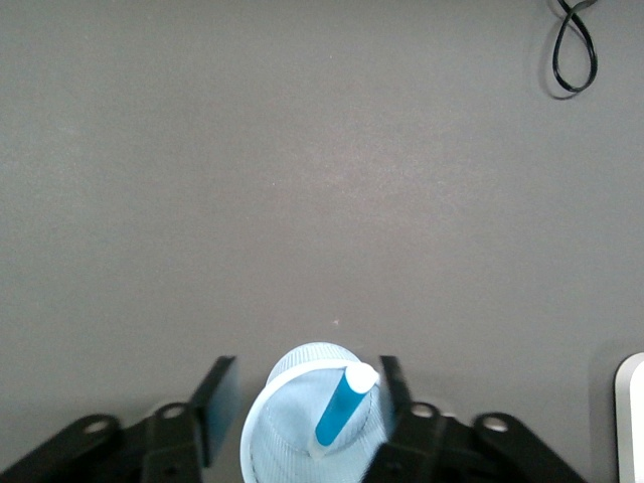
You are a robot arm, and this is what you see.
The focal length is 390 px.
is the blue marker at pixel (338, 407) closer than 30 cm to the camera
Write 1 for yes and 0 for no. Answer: 1
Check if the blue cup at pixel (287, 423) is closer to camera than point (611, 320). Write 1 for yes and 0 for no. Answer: 1
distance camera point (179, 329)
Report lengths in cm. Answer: Roughly 28.7 cm from the viewpoint.
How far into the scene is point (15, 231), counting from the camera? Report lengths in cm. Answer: Close to 28.4 cm.
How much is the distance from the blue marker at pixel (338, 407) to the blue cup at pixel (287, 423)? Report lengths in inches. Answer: Around 3.4 in.
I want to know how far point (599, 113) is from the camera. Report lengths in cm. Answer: The camera is 33.2 cm from point (599, 113).
